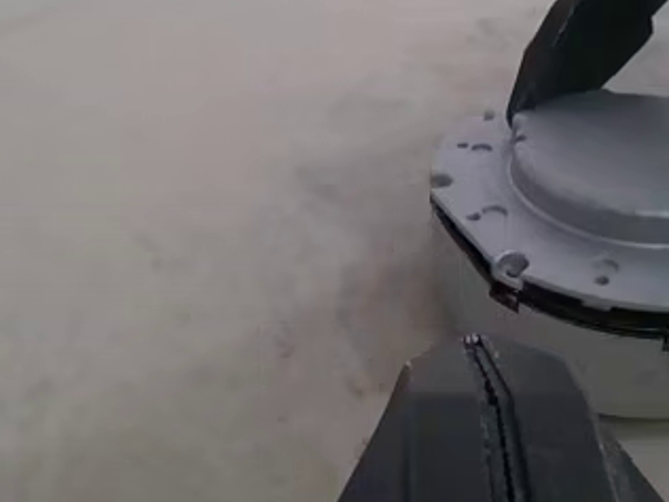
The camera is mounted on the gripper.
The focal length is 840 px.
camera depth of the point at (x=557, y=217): 6.8 inches.
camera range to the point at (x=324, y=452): 6.7 inches.
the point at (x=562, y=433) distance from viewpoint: 2.7 inches.
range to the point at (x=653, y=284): 6.1 inches.
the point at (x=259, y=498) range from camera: 6.4 inches.
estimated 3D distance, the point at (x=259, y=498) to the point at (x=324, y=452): 0.7 inches.
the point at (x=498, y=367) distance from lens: 3.1 inches.
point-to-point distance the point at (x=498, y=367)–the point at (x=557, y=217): 4.0 inches.
